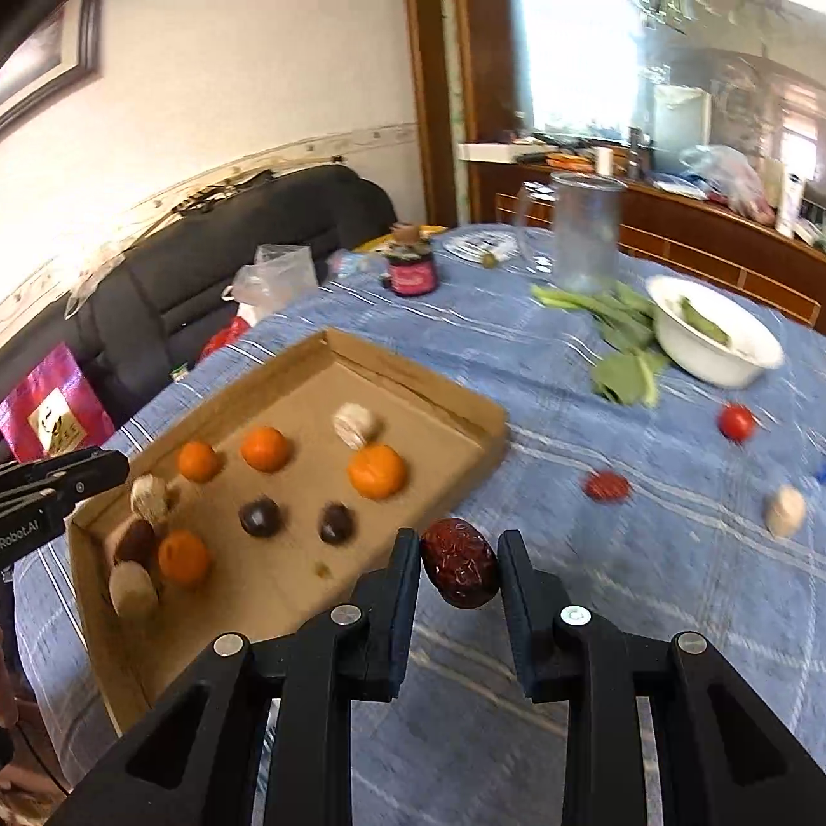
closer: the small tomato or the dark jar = The small tomato
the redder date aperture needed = 2.1 centimetres
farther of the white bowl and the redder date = The white bowl
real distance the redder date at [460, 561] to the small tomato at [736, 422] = 26.8 centimetres
